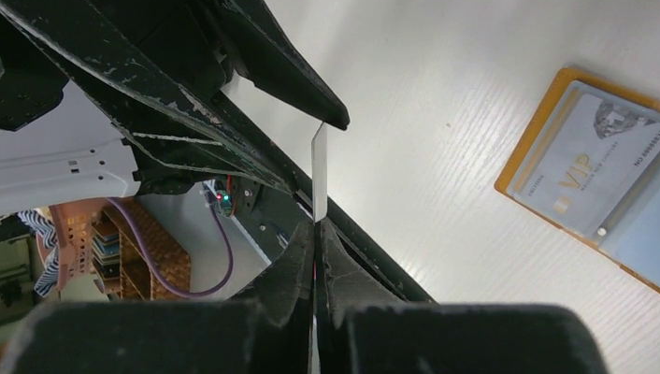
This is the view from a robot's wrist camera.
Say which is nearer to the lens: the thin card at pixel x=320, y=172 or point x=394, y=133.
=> thin card at pixel x=320, y=172
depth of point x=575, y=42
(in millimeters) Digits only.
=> 278
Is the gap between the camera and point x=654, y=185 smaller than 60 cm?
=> Yes.
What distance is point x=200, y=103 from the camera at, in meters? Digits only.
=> 0.156
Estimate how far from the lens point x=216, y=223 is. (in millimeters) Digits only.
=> 670
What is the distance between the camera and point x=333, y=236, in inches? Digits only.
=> 4.9
